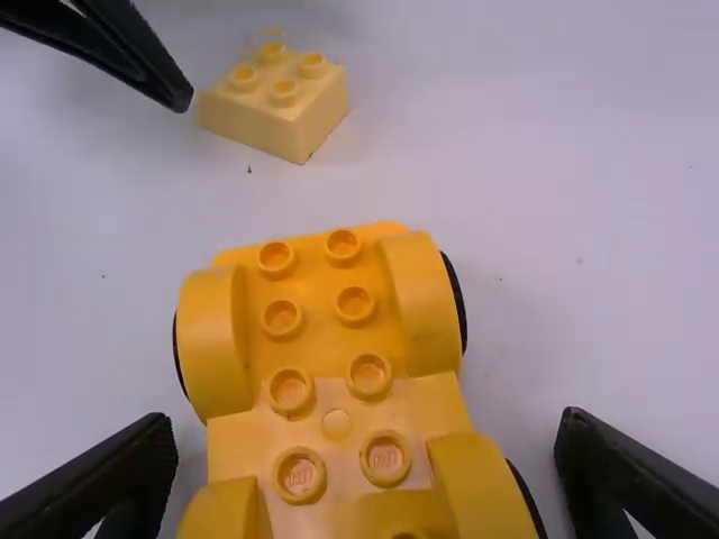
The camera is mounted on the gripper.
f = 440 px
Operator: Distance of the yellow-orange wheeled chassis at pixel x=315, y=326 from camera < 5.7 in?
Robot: Yes.
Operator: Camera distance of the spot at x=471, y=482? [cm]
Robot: 7.0 cm.
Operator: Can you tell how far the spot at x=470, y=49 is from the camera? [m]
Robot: 0.185 m.
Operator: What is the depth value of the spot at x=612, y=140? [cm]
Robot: 15.1 cm.
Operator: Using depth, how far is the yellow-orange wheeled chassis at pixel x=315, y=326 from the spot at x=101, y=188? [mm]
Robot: 110 mm.
